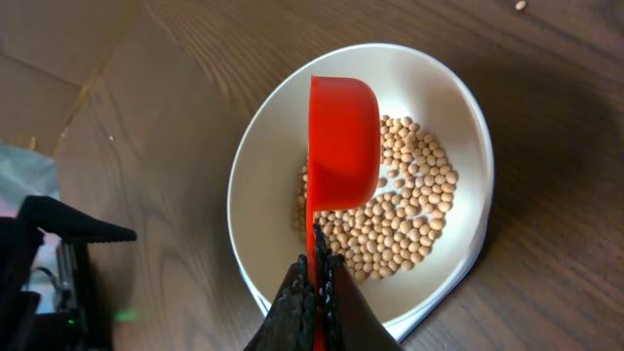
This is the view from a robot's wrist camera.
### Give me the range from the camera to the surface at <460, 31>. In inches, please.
Roughly 10.6 inches

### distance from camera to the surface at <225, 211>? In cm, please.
Roughly 37.9 centimetres

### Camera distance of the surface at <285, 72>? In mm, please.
Roughly 384 millimetres

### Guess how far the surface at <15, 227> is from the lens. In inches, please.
Roughly 10.0 inches

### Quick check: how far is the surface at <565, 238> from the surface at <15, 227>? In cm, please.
Roughly 40.1 centimetres

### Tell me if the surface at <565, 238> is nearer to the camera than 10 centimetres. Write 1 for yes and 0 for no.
0

